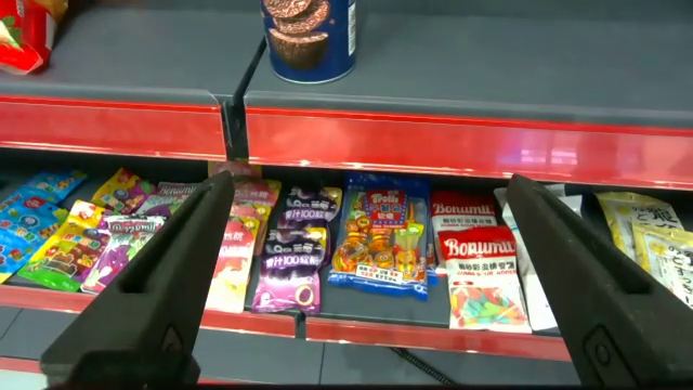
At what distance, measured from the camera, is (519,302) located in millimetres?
563

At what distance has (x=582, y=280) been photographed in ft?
0.291

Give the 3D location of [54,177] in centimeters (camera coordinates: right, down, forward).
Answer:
(-61.5, -5.6, 75.6)

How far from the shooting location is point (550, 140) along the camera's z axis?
9.16 inches

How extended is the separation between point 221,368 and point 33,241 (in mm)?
491

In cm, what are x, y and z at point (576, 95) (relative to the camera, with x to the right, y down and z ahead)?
(15.9, -7.3, 24.2)

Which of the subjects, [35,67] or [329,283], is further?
[329,283]

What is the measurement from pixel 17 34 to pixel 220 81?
15.9 cm

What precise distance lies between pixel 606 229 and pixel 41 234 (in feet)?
3.565

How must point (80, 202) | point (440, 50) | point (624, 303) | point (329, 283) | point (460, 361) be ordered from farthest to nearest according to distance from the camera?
point (460, 361)
point (80, 202)
point (329, 283)
point (440, 50)
point (624, 303)

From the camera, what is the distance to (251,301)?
0.578 m

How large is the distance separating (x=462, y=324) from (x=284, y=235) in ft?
1.092

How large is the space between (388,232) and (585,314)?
53.1 centimetres

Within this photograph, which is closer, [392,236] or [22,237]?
[392,236]

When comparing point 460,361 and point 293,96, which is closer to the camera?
point 293,96

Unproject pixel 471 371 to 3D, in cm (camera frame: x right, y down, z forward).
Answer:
(31.6, 41.7, 88.6)

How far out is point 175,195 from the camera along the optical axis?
715 mm

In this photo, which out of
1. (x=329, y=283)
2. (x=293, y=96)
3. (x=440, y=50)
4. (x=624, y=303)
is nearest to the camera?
(x=624, y=303)

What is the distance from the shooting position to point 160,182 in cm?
74.4

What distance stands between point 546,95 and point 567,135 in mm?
33

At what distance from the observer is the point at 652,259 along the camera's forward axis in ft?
1.952

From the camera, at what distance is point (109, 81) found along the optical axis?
0.858 ft

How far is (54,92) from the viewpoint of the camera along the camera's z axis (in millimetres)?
260
